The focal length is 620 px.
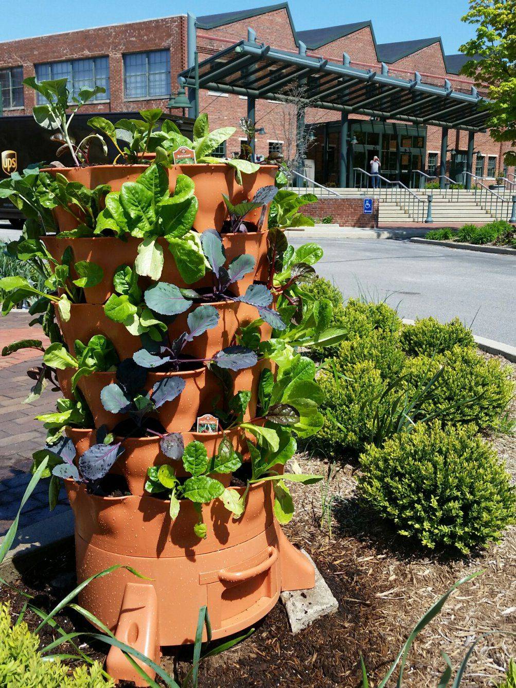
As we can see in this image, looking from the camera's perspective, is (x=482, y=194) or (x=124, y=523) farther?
(x=482, y=194)

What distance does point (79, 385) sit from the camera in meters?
1.96

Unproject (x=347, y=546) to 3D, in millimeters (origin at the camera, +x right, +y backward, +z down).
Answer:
(381, -2652, 865)

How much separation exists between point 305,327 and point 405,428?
134 centimetres

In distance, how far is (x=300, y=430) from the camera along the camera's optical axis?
205 cm

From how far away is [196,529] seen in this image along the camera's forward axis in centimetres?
185

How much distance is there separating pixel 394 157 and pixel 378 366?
40.1 meters

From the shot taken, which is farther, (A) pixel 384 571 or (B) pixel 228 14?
(B) pixel 228 14

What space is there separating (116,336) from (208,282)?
12.6 inches

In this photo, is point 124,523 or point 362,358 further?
point 362,358

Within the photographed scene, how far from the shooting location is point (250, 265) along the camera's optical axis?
1813 mm

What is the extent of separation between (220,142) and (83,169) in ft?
1.44

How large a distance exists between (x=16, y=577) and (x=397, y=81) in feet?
97.4

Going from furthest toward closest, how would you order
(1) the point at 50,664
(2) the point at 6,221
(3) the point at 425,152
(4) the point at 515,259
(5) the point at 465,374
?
1. (3) the point at 425,152
2. (2) the point at 6,221
3. (4) the point at 515,259
4. (5) the point at 465,374
5. (1) the point at 50,664

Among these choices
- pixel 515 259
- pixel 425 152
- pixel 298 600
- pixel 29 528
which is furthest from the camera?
pixel 425 152

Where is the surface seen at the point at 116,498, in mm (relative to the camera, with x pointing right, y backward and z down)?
(-420, -1841, 460)

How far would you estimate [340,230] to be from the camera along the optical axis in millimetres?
21609

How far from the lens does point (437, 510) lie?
2.50 metres

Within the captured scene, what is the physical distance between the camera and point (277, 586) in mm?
2156

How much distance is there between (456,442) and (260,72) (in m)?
25.4

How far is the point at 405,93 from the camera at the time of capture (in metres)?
30.8

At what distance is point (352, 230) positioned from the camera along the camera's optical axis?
2170 centimetres

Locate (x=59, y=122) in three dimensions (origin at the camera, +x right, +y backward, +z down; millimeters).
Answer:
(-593, -1851, -661)
